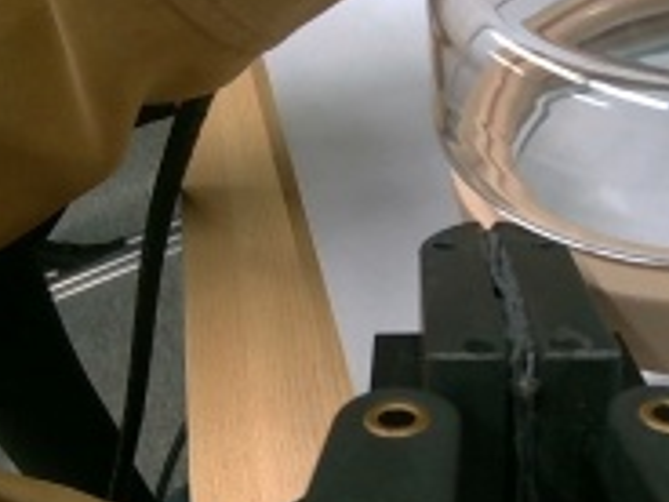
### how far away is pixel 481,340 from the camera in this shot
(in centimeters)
Estimated at 7.7 centimeters.

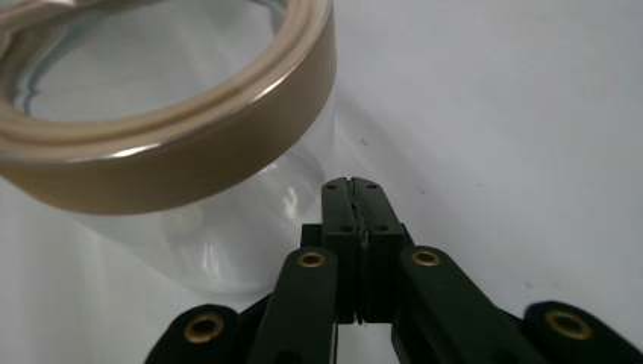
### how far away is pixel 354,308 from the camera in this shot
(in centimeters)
Estimated at 7.6 centimeters.

